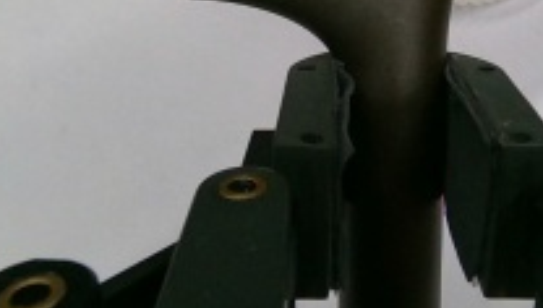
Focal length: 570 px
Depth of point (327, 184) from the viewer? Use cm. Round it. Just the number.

8

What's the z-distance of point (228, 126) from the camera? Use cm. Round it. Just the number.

23

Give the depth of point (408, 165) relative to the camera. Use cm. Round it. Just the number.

10

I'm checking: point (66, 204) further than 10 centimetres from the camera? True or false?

true

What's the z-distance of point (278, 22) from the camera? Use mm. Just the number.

260

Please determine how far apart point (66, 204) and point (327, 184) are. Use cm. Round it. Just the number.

17

